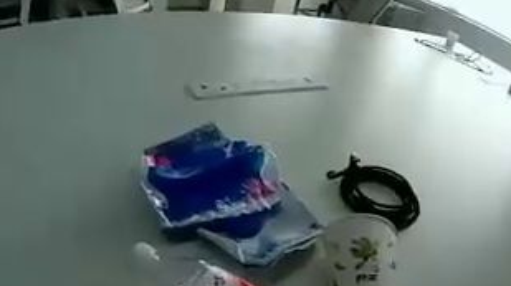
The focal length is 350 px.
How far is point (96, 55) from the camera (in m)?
0.617
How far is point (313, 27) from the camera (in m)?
1.173
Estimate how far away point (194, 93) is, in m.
0.561
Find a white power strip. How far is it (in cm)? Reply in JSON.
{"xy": [202, 90], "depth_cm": 57.6}
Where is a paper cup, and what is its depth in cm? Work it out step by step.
Position in the image: (358, 242)
Opposite edges: (328, 267), (396, 267)
Apparent span = 396 − 328 = 68 px
True span ≈ 5.9 cm
Depth = focal length × true span ÷ apparent span = 350 × 5.9 ÷ 68 = 30.4 cm
